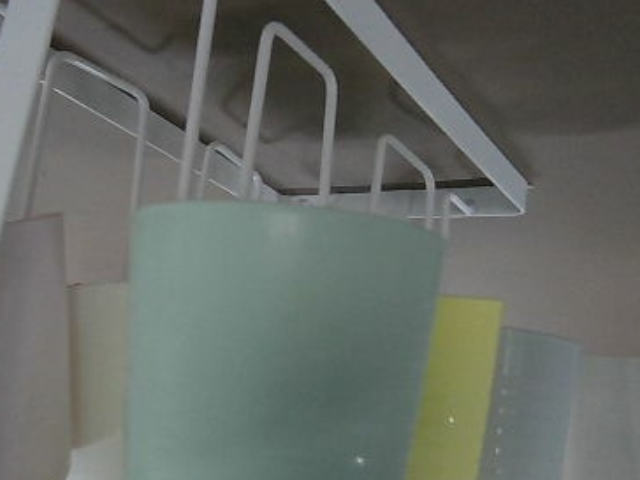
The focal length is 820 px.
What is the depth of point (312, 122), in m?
0.333
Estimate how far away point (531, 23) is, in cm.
23.9
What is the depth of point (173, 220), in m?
0.167
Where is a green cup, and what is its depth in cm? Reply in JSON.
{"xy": [278, 331], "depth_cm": 15.7}
